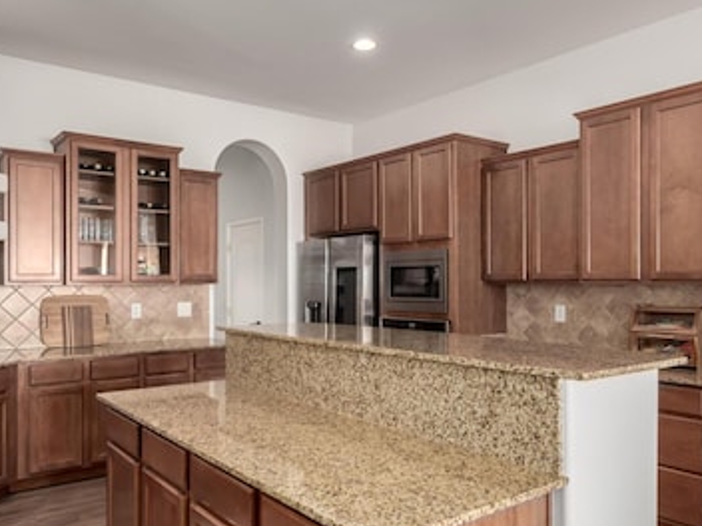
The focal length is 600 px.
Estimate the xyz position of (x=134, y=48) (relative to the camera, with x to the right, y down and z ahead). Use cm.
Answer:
(-153, -151, 421)

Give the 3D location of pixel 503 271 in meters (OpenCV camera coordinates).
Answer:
(1.13, 0.07, 4.46)

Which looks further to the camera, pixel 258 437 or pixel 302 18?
pixel 302 18

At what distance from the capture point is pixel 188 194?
4959mm

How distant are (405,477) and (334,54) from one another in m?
3.49

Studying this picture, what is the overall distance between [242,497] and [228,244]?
6102 millimetres

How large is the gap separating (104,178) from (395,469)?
3791 millimetres

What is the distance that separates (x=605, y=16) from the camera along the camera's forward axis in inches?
150

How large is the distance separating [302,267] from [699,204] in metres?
3.48

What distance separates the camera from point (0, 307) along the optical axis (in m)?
4.21

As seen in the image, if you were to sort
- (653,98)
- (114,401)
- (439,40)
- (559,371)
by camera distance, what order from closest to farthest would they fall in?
(559,371), (114,401), (653,98), (439,40)

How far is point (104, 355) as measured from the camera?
410cm

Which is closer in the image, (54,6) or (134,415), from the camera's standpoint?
(134,415)

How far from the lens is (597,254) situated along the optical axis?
3.81 meters

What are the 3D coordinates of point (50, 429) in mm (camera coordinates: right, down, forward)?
(-2018, 1121, 3924)

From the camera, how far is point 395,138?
5.90m

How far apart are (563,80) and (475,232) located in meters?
1.27

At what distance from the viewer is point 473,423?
5.98 ft

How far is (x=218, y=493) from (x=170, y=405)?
0.80 meters

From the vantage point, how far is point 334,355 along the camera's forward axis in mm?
2413

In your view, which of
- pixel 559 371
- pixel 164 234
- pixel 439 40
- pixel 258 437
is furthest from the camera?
pixel 164 234

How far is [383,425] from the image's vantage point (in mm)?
2141
